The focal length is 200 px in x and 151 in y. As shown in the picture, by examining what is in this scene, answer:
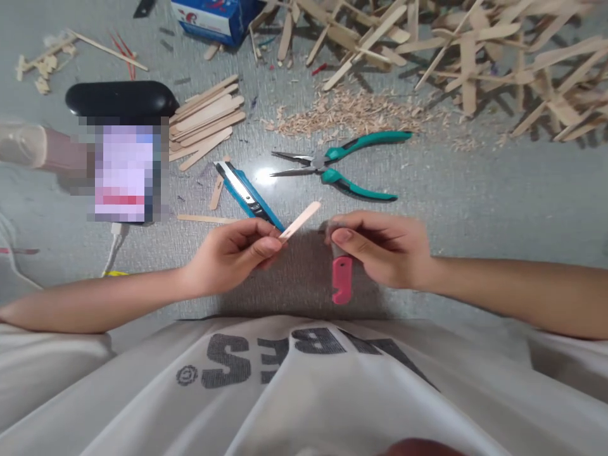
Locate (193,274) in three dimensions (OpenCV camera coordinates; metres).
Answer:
(-0.108, 0.062, 0.181)

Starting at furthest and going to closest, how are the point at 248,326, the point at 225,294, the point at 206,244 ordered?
the point at 225,294
the point at 248,326
the point at 206,244

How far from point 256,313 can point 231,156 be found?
11.06 inches

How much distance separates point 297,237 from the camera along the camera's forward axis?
26.9 centimetres

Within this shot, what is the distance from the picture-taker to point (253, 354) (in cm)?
18.7

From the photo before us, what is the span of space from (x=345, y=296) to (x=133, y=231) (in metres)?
0.291

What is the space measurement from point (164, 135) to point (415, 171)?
321 millimetres

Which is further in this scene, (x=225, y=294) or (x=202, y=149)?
(x=225, y=294)

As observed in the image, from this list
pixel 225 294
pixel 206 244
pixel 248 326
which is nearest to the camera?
pixel 206 244

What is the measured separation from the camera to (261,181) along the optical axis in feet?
0.824

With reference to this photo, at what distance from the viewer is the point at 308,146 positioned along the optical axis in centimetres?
25.6

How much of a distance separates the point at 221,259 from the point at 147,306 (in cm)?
11.1

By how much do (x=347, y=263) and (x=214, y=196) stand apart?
0.614 feet

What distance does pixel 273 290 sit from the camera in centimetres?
27.5

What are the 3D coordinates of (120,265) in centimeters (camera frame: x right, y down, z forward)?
(-25.7, 7.1, 23.3)

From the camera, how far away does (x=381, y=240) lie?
0.209 m

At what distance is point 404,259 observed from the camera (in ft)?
0.663

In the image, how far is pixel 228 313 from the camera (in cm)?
27.0

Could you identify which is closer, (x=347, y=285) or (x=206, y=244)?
(x=206, y=244)

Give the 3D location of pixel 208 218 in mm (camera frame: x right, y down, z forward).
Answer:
(-125, -16, 246)

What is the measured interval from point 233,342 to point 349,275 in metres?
0.150

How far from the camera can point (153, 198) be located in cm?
22.5

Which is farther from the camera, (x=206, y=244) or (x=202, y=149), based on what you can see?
(x=202, y=149)
